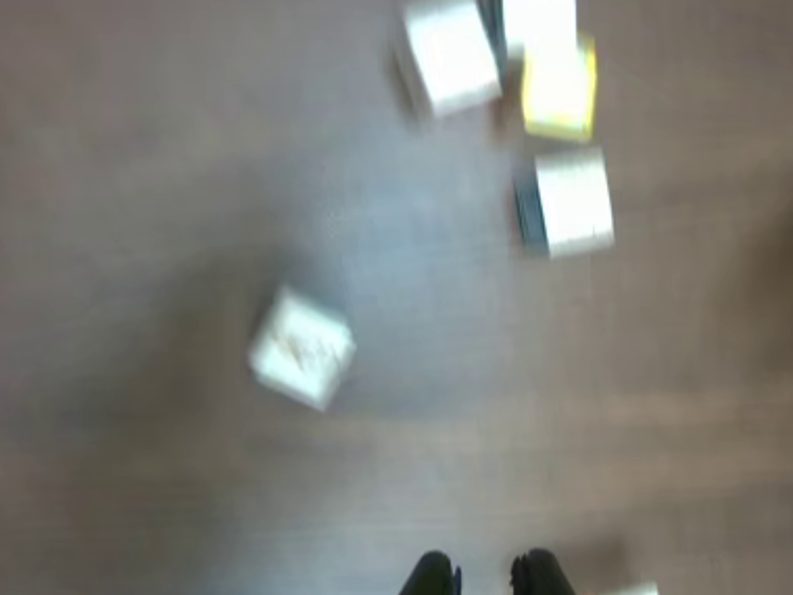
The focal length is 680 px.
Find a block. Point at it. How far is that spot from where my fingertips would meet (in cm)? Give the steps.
Where the fingertips would meet: pixel (469, 588), depth ≈ 9.5 cm
Block: pixel (299, 355), depth ≈ 25.7 cm
Ahead = object depth − fingertip depth = 25.7 − 9.5 = 16.2 cm
Right of the fingertips ≈ -6.6 cm
Down from the fingertips ≈ -3.1 cm
Distance = √(ahead² + right² + down²) = √(16.2² + (-6.6)² + (-3.1)²) = 17.8 cm
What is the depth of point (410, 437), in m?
0.302
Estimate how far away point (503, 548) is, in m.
0.319
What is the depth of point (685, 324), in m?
0.332
